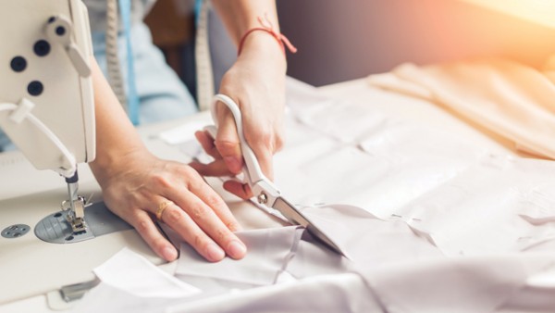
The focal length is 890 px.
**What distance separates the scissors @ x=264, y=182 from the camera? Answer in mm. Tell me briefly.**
The scissors @ x=264, y=182 is at a depth of 855 mm.

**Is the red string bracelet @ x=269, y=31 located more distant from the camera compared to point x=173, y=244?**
Yep.

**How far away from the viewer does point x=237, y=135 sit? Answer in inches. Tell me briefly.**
The distance from the camera to point x=237, y=135 is 35.0 in.

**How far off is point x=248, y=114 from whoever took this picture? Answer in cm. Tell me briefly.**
Point x=248, y=114 lies at roughly 89.5 cm from the camera.

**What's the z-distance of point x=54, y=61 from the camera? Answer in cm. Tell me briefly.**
In camera coordinates, point x=54, y=61 has a depth of 76.2 cm.

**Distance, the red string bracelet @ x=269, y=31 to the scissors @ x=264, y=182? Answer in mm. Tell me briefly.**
Straight-line distance, the red string bracelet @ x=269, y=31 to the scissors @ x=264, y=182: 235 mm.

